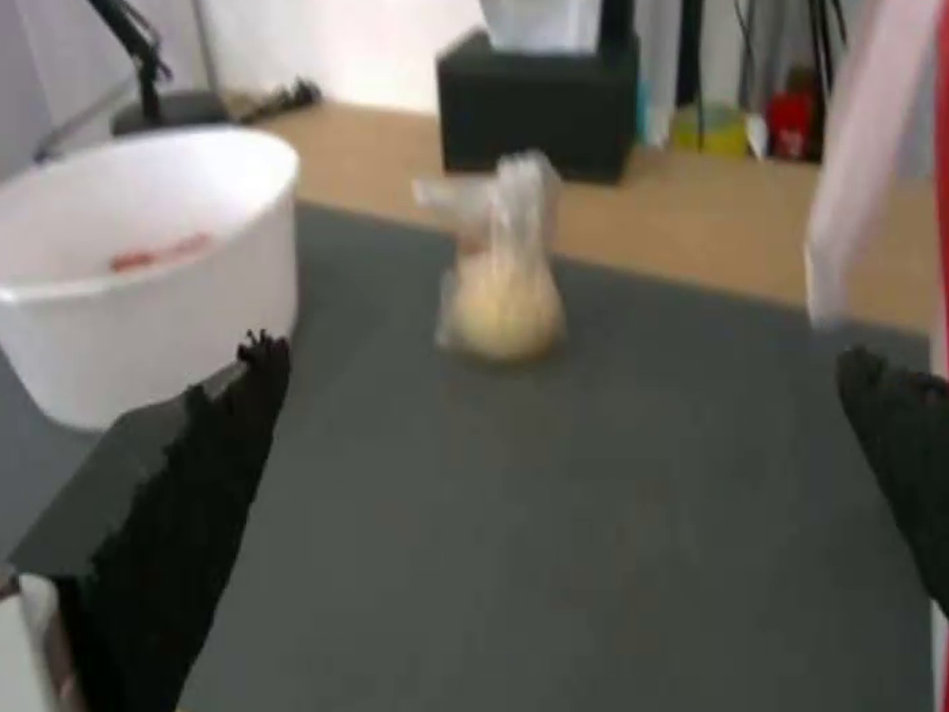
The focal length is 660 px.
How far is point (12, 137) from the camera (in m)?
1.10
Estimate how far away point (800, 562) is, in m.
0.33
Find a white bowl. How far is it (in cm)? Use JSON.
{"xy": [102, 343], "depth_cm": 37.6}
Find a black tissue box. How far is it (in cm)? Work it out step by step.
Position in the image: (562, 106)
Edges: (439, 101), (635, 110)
Size in the image = √((635 - 439)² + (110 - 101)²) = 196 px
Physical size ≈ 20.1 cm
Distance from the camera = focal length × physical size / size in the image = 660 × 20.1 / 196 = 67.7 cm
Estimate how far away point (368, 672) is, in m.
0.30
